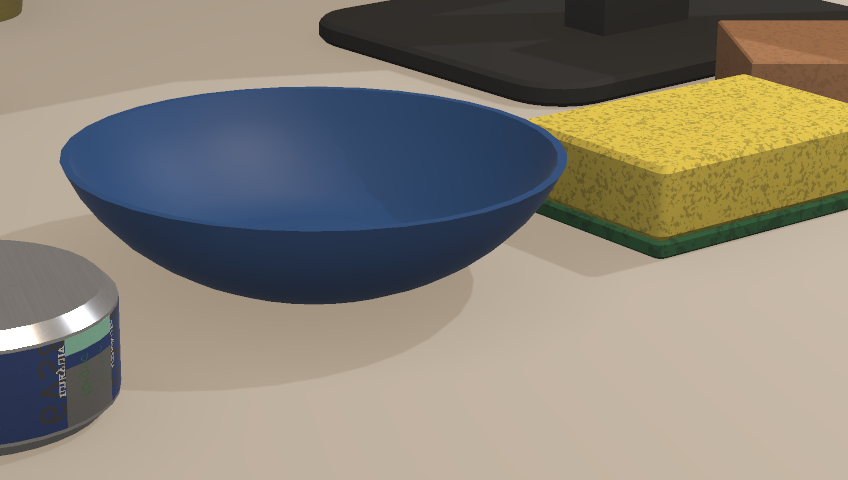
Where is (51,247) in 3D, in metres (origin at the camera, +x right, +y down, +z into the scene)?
(-0.106, 0.002, 0.648)

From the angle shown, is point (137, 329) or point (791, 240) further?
point (791, 240)

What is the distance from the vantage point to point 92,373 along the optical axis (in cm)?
60.5

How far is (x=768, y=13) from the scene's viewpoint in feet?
3.461

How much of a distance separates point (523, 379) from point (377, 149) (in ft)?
0.550

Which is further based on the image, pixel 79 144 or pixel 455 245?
pixel 79 144

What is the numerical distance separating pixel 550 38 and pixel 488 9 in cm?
6.1

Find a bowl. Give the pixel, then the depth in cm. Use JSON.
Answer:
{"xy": [313, 184], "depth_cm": 79.0}

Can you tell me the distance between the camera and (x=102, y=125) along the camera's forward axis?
757 millimetres

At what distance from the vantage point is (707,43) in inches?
39.27

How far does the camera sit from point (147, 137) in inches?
30.46

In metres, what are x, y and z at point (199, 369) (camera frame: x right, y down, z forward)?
(-0.065, 0.037, 0.655)

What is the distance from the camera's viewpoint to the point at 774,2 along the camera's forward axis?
1.077 m

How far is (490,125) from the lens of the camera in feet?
2.552

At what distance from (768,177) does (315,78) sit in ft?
0.854

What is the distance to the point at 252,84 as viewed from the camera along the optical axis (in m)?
0.959

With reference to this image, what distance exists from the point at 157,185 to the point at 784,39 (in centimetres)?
28.2

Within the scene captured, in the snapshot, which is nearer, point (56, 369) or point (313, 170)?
point (56, 369)
